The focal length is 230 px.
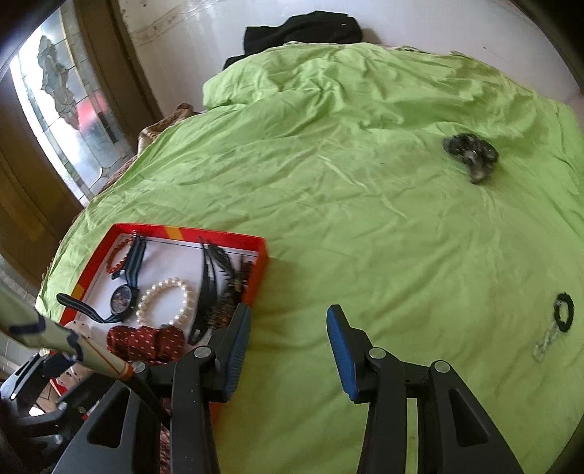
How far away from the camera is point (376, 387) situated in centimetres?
6.0

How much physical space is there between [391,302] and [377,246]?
6.2 centimetres

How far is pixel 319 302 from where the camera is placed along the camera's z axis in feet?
0.636

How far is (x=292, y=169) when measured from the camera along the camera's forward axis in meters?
0.321

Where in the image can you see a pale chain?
[549,338]

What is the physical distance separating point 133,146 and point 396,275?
3.780 feet

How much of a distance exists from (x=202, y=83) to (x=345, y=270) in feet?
3.379

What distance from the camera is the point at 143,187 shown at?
1.265 feet

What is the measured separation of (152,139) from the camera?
0.506 meters

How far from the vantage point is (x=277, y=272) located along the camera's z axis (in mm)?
222

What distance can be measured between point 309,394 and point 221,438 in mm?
84

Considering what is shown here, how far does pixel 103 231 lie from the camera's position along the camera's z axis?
305 millimetres

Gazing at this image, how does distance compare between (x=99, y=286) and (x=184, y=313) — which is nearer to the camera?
(x=184, y=313)

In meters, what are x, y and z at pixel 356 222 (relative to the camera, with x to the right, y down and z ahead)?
(0.076, -0.033, 0.241)

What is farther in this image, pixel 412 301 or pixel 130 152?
pixel 130 152

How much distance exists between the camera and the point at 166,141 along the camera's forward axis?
453 mm

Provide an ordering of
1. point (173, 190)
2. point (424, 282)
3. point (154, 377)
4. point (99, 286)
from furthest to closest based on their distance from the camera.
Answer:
point (173, 190) > point (99, 286) > point (424, 282) > point (154, 377)

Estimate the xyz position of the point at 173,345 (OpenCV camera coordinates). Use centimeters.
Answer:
(-9.7, 7.9, 15.9)
